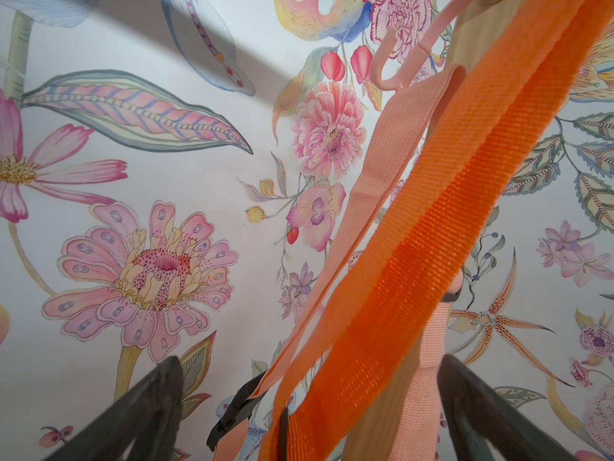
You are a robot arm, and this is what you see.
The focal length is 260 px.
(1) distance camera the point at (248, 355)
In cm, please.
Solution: 33.4cm
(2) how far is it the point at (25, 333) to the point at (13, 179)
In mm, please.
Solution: 105mm
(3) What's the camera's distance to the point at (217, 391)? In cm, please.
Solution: 31.6cm
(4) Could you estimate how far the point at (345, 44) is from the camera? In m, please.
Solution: 0.318m
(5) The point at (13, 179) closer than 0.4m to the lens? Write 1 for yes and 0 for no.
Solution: 1
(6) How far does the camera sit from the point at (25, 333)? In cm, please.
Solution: 19.5cm
